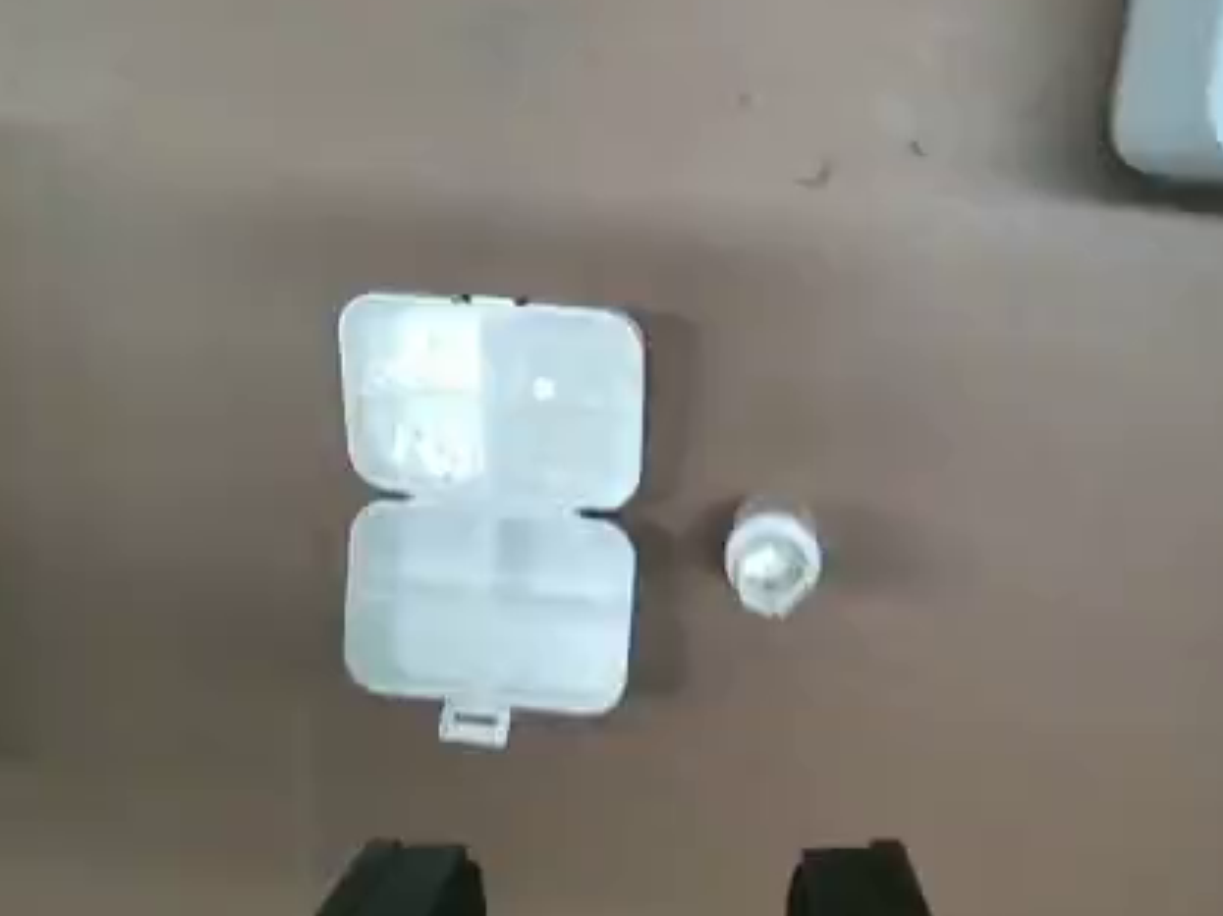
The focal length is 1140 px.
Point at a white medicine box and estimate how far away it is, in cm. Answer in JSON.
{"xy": [493, 407], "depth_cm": 41.5}
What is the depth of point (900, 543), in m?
0.44
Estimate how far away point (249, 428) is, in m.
0.44
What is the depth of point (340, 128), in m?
0.41
